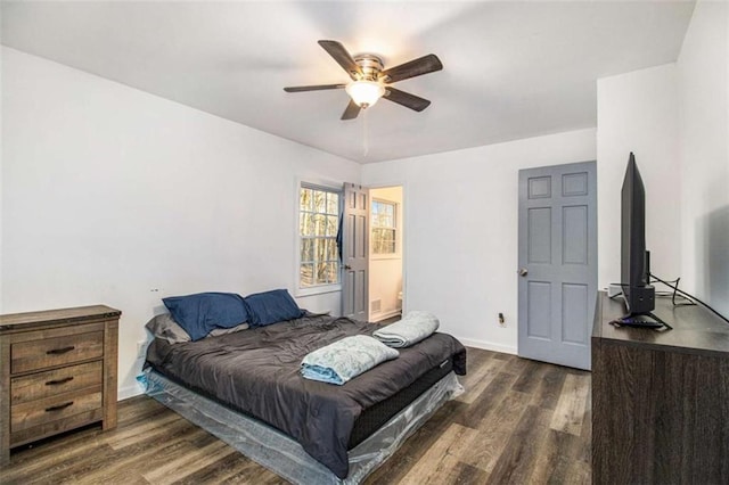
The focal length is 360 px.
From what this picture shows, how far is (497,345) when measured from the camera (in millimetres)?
4246

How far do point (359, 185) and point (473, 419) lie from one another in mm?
3624

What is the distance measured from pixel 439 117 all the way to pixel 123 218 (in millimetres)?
2898

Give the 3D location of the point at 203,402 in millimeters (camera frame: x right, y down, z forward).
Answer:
(-1101, 1094, 2441)

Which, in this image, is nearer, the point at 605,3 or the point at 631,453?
the point at 631,453

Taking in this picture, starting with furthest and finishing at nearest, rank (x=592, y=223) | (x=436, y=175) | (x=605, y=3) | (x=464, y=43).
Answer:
(x=436, y=175)
(x=592, y=223)
(x=464, y=43)
(x=605, y=3)

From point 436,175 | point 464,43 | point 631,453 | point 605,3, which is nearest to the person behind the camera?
point 631,453

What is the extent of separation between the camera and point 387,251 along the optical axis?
6320mm

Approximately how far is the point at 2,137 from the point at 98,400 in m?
1.81

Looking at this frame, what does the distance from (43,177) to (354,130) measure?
8.66 feet

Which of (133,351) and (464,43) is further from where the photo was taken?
(133,351)

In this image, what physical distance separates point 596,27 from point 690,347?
1853 mm

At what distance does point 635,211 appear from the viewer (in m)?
1.41

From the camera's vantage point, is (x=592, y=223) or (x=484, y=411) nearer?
(x=484, y=411)

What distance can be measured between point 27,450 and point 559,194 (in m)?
4.71

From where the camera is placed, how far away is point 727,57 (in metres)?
1.47

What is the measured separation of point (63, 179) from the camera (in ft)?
8.35

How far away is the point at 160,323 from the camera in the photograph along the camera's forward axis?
9.50ft

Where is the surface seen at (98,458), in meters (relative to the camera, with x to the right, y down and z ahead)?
(-1.53, 1.24, 2.06)

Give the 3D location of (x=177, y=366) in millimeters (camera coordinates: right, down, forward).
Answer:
(-1356, 894, 2586)

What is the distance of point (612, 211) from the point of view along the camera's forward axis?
8.41ft

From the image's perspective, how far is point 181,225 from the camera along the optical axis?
323 centimetres

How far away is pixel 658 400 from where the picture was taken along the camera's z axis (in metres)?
1.06
